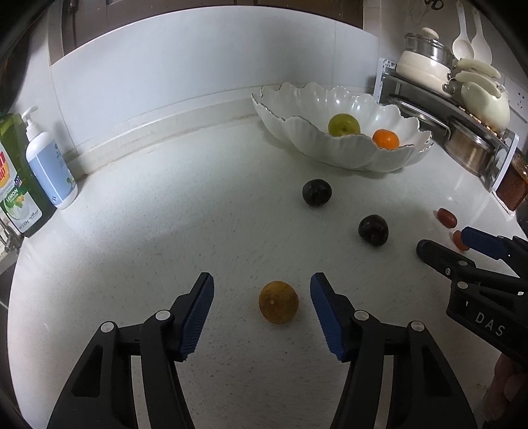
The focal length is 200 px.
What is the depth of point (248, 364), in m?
0.107
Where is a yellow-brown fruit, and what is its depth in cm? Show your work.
Location: (279, 302)
Edges: (260, 312), (296, 293)
Span in the image = √((296 − 260)² + (312 − 293)²) = 41 px
Real span ≈ 2.5 cm
Distance from the camera = focal length × real span ÷ span in the image = 200 × 2.5 ÷ 41 = 12.2 cm
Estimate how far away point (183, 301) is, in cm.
8.3
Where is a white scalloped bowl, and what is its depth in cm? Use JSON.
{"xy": [343, 152], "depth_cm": 18.7}
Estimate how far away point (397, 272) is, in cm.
14.5
